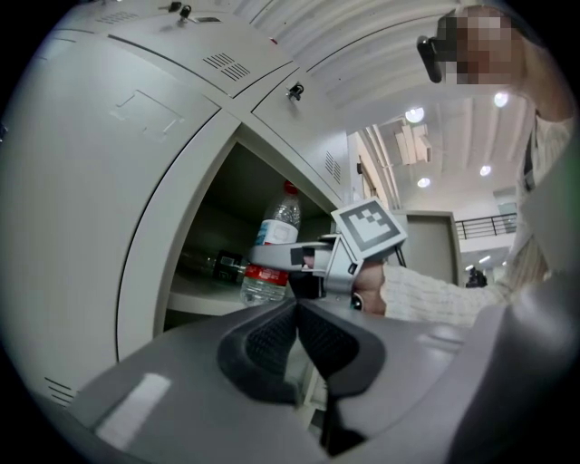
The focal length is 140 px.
Seen from the camera, the shelf at pixel [205, 294] lies at a depth of 0.161 m.
Seen from the camera, the surface at [401, 177] lies at a depth of 4.573 m.
Seen from the camera, the surface at [244, 215] lies at a depth of 0.474 m.
Seen from the camera, the surface at [275, 220] lies at a depth of 0.205 m.
Seen from the camera, the surface at [381, 193] lies at a depth of 5.239 m.
